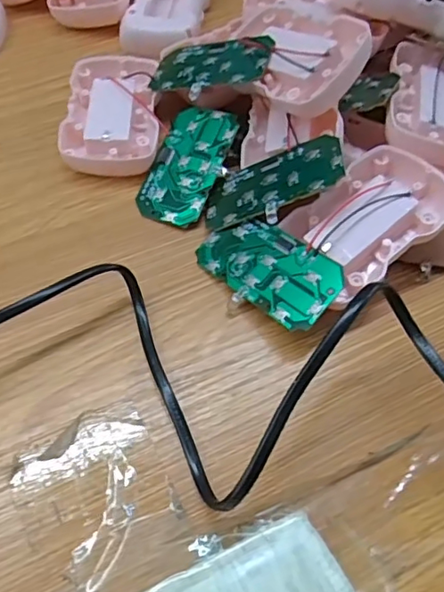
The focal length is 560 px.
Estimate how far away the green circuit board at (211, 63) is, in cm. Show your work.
Endpoints: (153, 74), (270, 57)
True size ≈ 6.8 cm
Apparent size = √((270 − 153)² + (74 − 57)²) = 118 px
Depth = focal length × true size ÷ apparent size = 560 × 6.8 ÷ 118 = 32.3 cm
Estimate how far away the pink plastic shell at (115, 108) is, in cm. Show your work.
Endpoints: (109, 55), (109, 176)
True size ≈ 7.2 cm
Apparent size = 176 − 55 = 121 px
Depth = focal length × true size ÷ apparent size = 560 × 7.2 ÷ 121 = 33.3 cm
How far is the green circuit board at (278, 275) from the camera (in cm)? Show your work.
Endpoints: (211, 233), (329, 305)
True size ≈ 6.6 cm
Apparent size = √((329 − 211)² + (305 − 233)²) = 138 px
Depth = focal length × true size ÷ apparent size = 560 × 6.6 ÷ 138 = 26.8 cm
